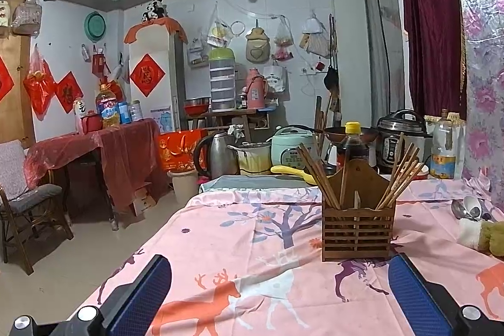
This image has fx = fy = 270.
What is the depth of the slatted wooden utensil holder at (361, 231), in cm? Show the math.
Physical size ~ 20.3 cm
Edges: (358, 159), (358, 258)
Size in pixels = 258 - 159 = 99 px
Distance from the camera = focal length * physical size / size in pixels = 270 * 20.3 / 99 = 55.4 cm
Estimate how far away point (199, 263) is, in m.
0.538
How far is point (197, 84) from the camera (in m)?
2.681
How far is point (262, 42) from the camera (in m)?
2.460
